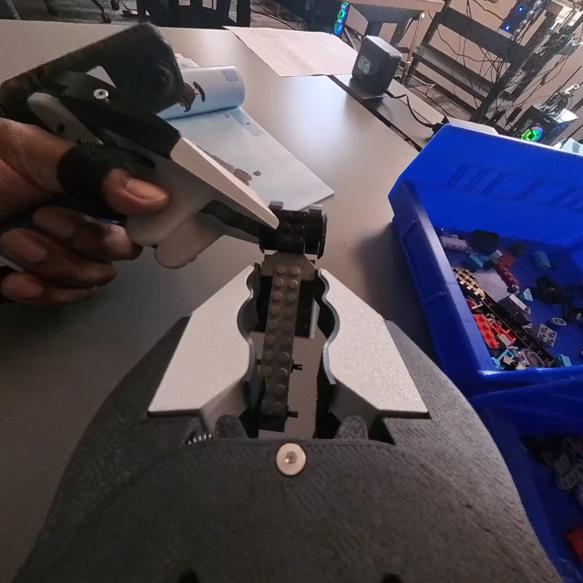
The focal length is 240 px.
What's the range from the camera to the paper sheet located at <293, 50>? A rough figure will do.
500 mm
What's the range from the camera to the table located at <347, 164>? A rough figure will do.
336 mm
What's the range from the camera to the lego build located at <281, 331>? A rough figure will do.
131 mm
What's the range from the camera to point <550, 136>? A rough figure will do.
1939 mm
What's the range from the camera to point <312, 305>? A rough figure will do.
139 mm
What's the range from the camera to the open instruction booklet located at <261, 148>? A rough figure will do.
311 mm
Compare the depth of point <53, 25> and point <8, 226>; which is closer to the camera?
Point <8, 226>
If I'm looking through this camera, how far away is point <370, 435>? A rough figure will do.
68 mm
